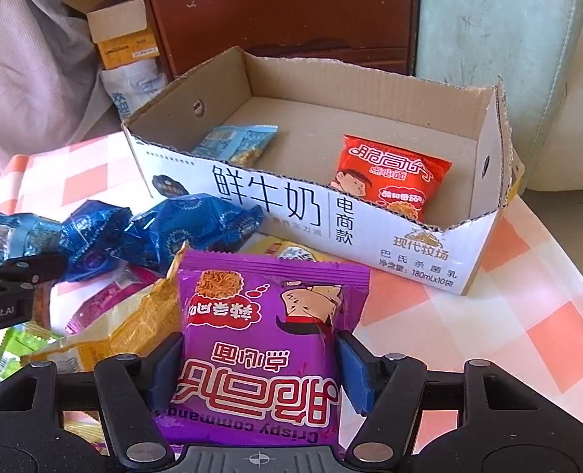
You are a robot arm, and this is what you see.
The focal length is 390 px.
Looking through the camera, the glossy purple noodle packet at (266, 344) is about 12.0 cm away.
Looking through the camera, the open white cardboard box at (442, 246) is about 22.8 cm away.
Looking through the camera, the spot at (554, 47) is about 31.6 cm away.
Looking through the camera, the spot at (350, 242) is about 26.6 cm away.
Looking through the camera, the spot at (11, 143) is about 60.6 cm away.
